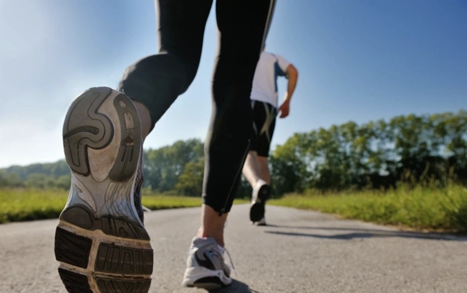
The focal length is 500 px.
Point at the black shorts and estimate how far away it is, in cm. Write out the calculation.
Pixel: (263, 127)
Edge pixels: (261, 155), (264, 102)
Apparent span = √((264 − 261)² + (155 − 102)²) = 53 px
True span ≈ 46.2 cm
Depth = focal length × true span ÷ apparent span = 500 × 46.2 ÷ 53 = 435.8 cm
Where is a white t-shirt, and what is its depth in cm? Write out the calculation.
Pixel: (268, 78)
Edge pixels: (262, 101), (274, 54)
Apparent span = √((274 − 262)² + (101 − 54)²) = 49 px
True span ≈ 42.6 cm
Depth = focal length × true span ÷ apparent span = 500 × 42.6 ÷ 49 = 434.7 cm
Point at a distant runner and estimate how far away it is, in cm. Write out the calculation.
Pixel: (265, 126)
Edge pixels: (253, 222), (275, 54)
Apparent span = √((275 − 253)² + (222 − 54)²) = 169 px
True span ≈ 146.4 cm
Depth = focal length × true span ÷ apparent span = 500 × 146.4 ÷ 169 = 433.1 cm
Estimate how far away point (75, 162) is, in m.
1.698
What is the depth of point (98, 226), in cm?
165.2
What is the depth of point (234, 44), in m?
2.144
